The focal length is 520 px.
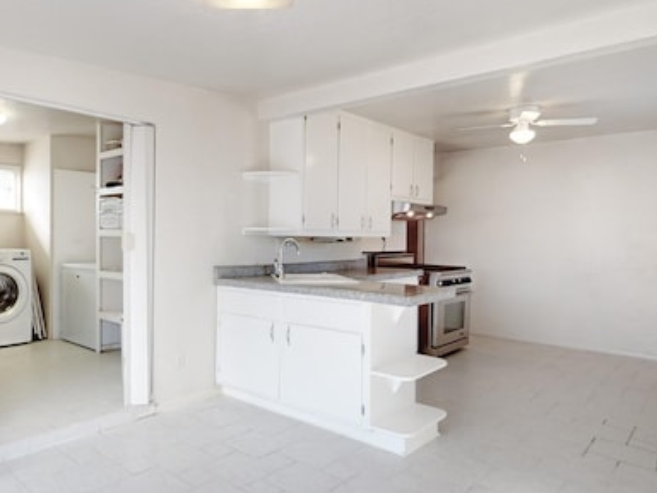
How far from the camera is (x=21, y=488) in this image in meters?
2.44

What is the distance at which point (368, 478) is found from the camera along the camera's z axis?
8.89 ft

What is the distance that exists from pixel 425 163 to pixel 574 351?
2.49 meters

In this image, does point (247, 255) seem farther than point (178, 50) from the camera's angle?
Yes

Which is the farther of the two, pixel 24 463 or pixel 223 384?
pixel 223 384

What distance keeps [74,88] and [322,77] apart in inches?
61.4

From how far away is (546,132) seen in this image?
5.26 m

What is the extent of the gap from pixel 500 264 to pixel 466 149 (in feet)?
4.69

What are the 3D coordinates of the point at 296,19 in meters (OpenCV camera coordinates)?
(-0.16, -1.08, 2.41)

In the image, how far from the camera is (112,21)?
236cm

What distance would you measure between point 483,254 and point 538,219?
0.74m

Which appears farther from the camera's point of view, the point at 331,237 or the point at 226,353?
the point at 331,237

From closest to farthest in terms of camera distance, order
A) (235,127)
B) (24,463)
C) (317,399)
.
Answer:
1. (24,463)
2. (317,399)
3. (235,127)

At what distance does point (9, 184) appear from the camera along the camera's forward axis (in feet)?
18.4

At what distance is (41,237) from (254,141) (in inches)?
119

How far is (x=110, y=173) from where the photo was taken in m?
4.63

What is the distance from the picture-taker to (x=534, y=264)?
6.02 metres

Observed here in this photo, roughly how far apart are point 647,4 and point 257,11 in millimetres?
1700

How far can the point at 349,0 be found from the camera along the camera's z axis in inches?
87.5

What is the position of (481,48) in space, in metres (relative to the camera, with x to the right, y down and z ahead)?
(0.81, -1.07, 2.82)

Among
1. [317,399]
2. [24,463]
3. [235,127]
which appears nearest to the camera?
[24,463]

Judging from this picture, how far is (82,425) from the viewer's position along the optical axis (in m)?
3.11

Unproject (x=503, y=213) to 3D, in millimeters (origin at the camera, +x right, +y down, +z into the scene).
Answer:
(2020, -400, 6202)
